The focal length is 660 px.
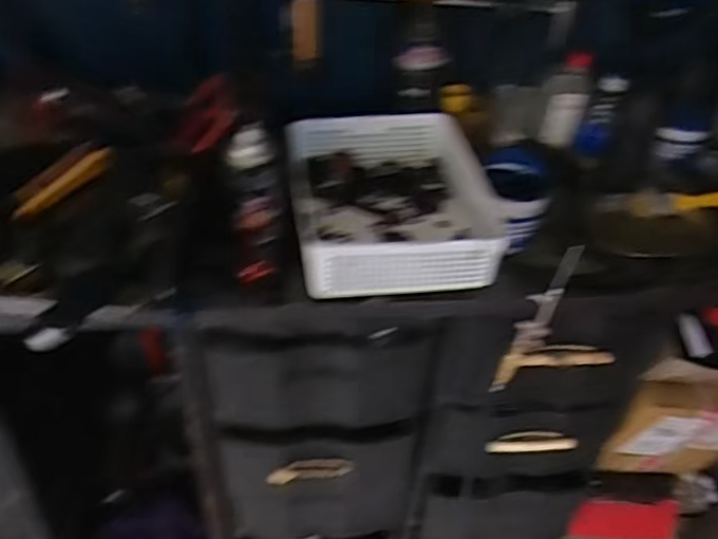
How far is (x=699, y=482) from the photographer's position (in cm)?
141.6

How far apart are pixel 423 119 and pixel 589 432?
596 mm

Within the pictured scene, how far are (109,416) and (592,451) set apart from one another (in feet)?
3.274

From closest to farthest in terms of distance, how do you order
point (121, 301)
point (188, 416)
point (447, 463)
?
point (121, 301) < point (188, 416) < point (447, 463)

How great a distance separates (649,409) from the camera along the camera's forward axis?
1.220 meters

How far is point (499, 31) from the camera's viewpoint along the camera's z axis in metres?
1.041

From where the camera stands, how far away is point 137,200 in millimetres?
827

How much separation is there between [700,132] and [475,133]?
1.248 feet

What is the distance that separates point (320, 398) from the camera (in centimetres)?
96.3

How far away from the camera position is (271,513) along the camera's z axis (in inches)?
49.83

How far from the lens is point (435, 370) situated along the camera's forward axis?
99.3cm

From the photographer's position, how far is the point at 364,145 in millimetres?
1015

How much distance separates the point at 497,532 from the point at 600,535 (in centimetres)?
24.2

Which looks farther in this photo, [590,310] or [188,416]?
[188,416]

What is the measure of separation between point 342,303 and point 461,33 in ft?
1.627

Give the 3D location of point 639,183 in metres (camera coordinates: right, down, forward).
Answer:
(0.485, -0.149, 1.136)

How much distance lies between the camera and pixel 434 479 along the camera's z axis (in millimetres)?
1242

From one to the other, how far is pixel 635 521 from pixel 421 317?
3.043 feet

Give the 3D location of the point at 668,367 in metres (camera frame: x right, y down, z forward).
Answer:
(0.554, 0.175, 1.171)

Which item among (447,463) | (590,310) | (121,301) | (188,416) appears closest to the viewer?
(121,301)

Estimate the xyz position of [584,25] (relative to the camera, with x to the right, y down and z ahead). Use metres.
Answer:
(0.356, -0.385, 1.040)

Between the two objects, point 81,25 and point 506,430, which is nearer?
point 81,25
